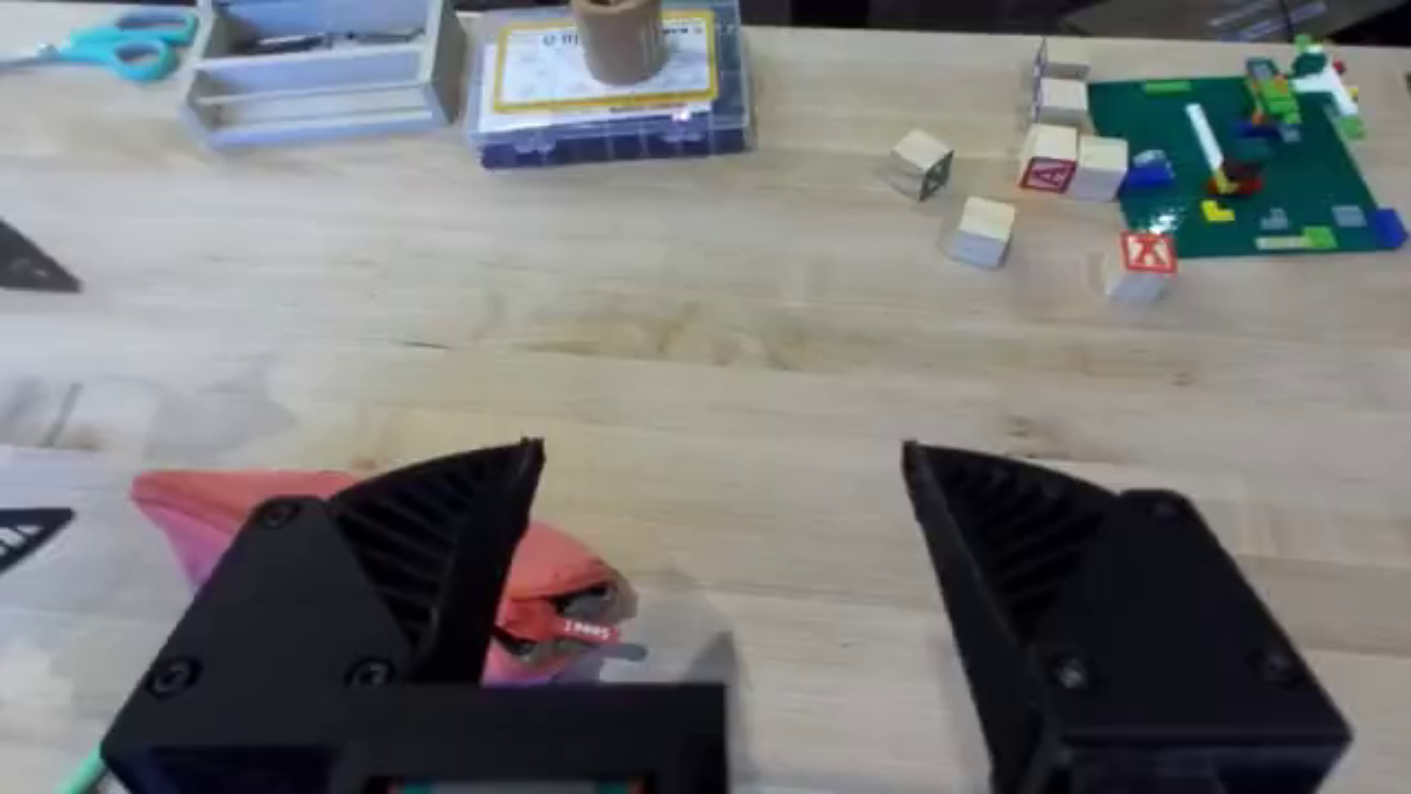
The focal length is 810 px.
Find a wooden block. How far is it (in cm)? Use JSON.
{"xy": [918, 162], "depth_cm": 52.9}
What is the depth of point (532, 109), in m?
0.561
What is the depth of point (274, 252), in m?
0.556
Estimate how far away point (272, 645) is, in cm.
11.2
